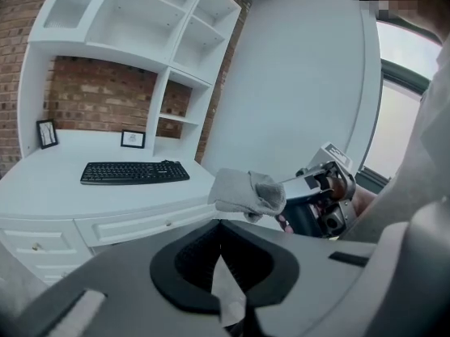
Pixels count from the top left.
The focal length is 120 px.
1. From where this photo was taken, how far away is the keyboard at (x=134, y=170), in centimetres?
around 45.9 cm
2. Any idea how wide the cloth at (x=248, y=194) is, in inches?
around 3.5 in
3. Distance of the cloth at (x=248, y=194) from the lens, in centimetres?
around 14.1 cm
